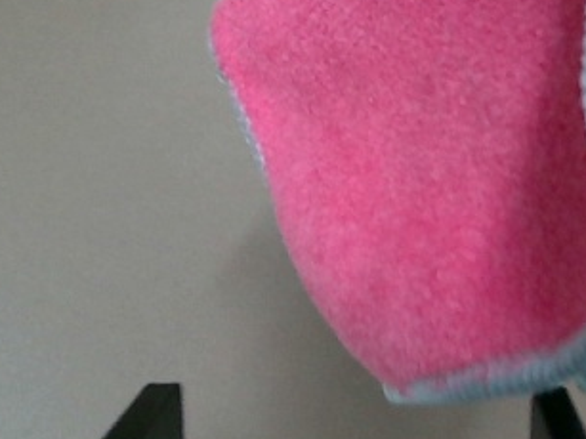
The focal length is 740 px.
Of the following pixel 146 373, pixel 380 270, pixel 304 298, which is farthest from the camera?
pixel 304 298

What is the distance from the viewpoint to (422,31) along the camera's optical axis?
14.3 cm

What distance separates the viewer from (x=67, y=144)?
352 millimetres

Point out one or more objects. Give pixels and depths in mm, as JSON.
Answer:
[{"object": "towel", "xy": [438, 163], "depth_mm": 142}]

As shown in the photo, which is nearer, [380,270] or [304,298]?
[380,270]

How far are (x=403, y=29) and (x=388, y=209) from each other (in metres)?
0.037

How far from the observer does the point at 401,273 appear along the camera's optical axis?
148 millimetres

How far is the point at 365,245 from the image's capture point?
156 mm

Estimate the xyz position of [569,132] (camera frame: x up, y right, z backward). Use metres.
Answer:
(0.014, 0.046, -0.119)

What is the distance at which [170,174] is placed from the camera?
35.9cm

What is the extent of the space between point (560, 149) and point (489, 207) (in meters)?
0.018

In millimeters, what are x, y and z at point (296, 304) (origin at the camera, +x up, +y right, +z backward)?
(-38, 3, -350)

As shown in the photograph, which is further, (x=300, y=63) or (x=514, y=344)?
(x=300, y=63)

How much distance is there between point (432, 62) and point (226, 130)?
0.790 ft

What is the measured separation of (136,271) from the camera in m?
0.337

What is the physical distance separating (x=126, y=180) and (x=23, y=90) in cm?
6.4

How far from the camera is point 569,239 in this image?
11.8 cm

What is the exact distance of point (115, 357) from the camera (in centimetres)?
32.2
